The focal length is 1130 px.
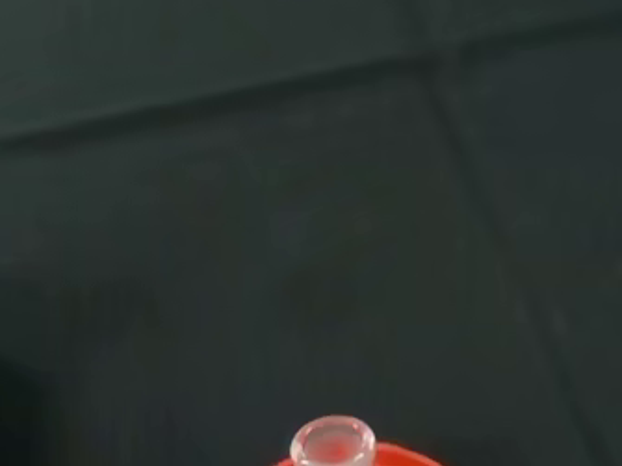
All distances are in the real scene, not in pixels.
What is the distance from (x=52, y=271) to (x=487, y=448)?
0.239m

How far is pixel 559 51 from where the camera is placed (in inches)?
25.74

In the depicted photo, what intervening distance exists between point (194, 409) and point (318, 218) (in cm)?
12.9

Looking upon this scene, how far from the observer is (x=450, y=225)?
1.834 feet

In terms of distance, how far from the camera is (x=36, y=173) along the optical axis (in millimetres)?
628

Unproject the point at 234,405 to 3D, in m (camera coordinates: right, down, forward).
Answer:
(-0.033, 0.075, 0.491)

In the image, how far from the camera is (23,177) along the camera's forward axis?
628mm

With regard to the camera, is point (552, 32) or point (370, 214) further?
point (552, 32)

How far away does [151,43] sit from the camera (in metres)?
0.712

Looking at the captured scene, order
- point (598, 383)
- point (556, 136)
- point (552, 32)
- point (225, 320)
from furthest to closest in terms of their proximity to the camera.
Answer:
1. point (552, 32)
2. point (556, 136)
3. point (225, 320)
4. point (598, 383)

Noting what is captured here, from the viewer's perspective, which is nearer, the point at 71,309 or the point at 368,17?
the point at 71,309

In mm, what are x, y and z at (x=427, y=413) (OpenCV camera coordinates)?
(49, 76, 476)

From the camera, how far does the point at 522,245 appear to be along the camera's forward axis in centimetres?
54.3

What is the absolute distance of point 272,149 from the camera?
2.034 ft

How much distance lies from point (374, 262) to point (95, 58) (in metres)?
0.262

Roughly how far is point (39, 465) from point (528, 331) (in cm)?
22.0

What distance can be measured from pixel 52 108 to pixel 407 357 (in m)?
0.292

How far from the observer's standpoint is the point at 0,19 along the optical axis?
75.6 cm

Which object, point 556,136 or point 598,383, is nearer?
point 598,383

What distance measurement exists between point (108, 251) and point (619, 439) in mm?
265

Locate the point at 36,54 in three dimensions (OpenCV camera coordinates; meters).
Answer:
(-0.174, -0.113, 0.718)

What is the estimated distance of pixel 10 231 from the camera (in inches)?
23.44

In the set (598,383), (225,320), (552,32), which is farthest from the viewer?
(552,32)
